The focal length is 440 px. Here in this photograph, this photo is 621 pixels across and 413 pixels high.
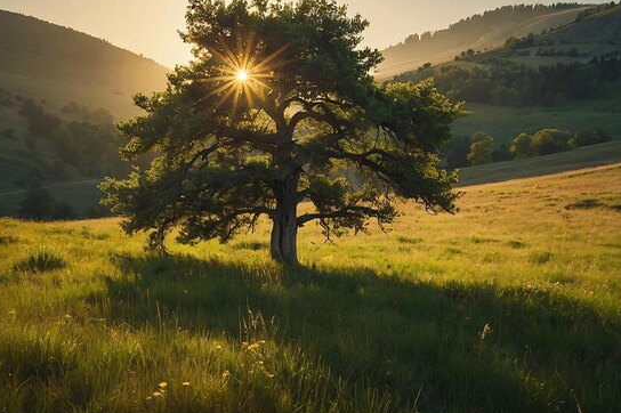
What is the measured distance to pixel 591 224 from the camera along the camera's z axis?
31.6 meters

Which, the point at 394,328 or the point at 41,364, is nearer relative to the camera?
the point at 41,364

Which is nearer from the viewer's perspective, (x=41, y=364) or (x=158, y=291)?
(x=41, y=364)

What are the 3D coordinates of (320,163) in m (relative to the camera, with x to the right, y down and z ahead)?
(0.27, -1.24, 12.58)

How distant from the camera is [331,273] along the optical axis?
1105cm

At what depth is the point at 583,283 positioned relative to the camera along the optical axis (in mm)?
10858

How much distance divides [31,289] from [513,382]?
6784 millimetres

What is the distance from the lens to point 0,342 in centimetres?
371

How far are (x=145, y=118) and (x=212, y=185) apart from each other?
2897mm

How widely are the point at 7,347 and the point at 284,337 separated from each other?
101 inches

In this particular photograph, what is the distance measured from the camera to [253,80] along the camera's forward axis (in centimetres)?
1299

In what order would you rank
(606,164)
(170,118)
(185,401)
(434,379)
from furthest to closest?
(606,164) → (170,118) → (434,379) → (185,401)

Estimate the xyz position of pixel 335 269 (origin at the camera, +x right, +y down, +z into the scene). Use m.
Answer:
(0.68, 1.79, 12.36)

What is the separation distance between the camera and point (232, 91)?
13262mm

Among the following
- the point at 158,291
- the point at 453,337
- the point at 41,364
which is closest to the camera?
the point at 41,364

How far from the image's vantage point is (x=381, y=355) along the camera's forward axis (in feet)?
15.1

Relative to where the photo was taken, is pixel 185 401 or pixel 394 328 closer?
pixel 185 401

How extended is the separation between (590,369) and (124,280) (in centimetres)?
734

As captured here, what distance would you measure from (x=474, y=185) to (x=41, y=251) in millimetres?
63203

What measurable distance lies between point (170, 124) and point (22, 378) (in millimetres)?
9872

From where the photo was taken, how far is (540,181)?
53.8 meters

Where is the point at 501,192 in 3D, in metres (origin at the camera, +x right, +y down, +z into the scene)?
(21.96, -1.66, 51.08)

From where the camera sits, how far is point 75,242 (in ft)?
51.1
